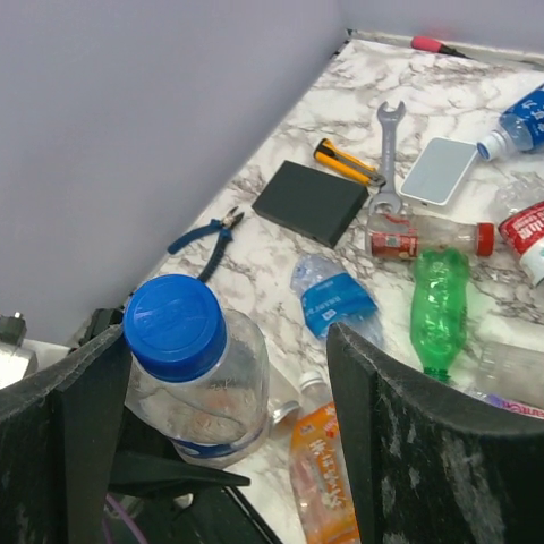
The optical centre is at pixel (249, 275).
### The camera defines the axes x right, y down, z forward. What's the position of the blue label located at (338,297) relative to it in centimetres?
[11.3, 2.8, 56.6]

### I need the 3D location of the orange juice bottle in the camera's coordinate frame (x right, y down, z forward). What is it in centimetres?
[7.3, 20.9, 47.6]

